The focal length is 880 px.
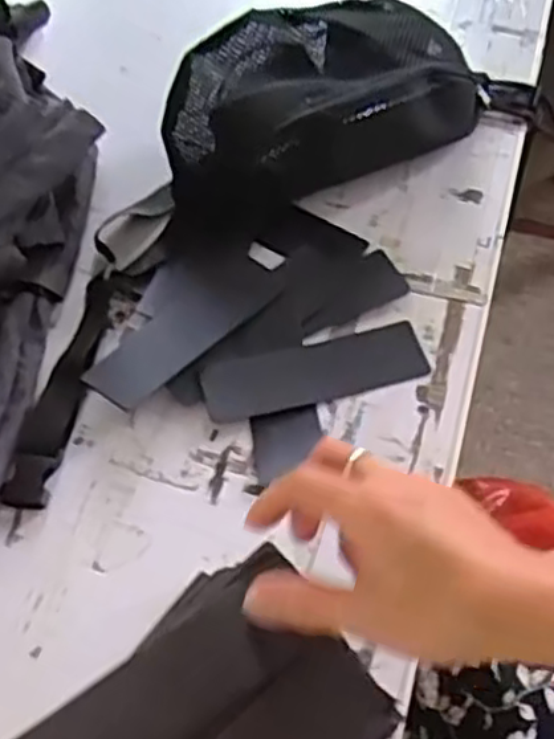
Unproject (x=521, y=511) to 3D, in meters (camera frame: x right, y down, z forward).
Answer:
(0.343, 0.200, 1.211)

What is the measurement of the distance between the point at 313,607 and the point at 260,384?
0.222 m

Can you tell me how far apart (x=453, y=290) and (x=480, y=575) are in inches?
11.91

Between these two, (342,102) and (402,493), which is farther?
(342,102)

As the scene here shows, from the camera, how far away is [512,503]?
122.8 cm

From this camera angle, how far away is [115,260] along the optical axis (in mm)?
625

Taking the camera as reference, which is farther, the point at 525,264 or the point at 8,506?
the point at 525,264

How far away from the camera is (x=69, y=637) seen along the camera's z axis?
490mm

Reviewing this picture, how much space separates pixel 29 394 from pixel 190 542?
0.481 feet

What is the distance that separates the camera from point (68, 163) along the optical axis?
0.590 m

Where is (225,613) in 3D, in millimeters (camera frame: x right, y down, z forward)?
(-24, 115, 417)

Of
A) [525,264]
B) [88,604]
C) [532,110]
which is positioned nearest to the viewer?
[88,604]

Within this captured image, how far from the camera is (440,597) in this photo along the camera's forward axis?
1.182 feet

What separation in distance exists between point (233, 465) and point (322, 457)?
0.147 meters

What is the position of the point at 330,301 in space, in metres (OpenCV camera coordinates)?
(0.038, -0.048, 0.610)

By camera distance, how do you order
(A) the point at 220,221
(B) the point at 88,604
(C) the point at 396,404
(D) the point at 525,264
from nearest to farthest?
1. (B) the point at 88,604
2. (C) the point at 396,404
3. (A) the point at 220,221
4. (D) the point at 525,264

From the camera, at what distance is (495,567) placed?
1.187 ft

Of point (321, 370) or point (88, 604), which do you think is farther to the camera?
point (321, 370)

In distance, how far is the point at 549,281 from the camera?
161.8cm

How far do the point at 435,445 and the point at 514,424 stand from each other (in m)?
0.956

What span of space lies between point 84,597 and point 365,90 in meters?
0.387

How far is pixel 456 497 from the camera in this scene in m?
0.403

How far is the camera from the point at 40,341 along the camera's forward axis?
23.35 inches
